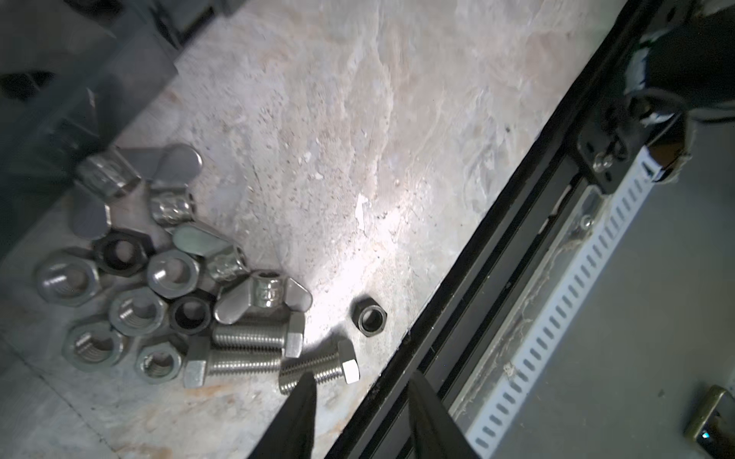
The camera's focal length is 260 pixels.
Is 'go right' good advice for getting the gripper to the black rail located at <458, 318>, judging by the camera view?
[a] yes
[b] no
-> a
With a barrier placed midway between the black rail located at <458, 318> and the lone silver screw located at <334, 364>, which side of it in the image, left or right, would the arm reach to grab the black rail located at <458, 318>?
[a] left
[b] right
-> b
